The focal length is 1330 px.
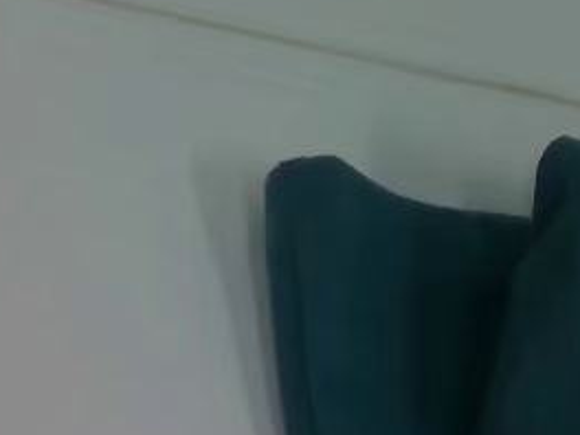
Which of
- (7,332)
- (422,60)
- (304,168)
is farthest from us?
(422,60)

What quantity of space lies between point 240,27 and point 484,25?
6.6 cm

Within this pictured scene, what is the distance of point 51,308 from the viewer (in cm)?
23.4

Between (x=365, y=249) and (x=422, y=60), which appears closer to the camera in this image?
(x=365, y=249)

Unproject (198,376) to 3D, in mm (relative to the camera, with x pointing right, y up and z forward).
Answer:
(-16, -28, 235)

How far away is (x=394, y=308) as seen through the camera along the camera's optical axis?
0.822ft

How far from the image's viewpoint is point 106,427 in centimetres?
22.3

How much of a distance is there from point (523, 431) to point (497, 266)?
0.043 meters

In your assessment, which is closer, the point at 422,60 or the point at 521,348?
the point at 521,348

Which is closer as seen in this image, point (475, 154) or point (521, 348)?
point (521, 348)

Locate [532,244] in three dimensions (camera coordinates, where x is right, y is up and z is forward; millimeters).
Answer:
(49, -5, 269)

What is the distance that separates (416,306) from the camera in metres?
0.253

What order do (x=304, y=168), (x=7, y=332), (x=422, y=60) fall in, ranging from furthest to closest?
1. (x=422, y=60)
2. (x=304, y=168)
3. (x=7, y=332)

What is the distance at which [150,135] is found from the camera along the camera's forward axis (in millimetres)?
266

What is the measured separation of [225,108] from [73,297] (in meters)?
0.060

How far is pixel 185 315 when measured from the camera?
0.796 ft

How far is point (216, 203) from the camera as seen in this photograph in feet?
0.857

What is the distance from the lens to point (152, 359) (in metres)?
0.234

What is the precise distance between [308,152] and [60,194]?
0.055 meters

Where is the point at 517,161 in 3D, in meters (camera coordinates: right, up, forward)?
(0.051, 0.012, 0.297)

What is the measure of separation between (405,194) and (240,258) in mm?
43

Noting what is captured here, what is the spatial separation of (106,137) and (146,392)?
56 mm

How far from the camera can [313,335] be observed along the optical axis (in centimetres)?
24.0
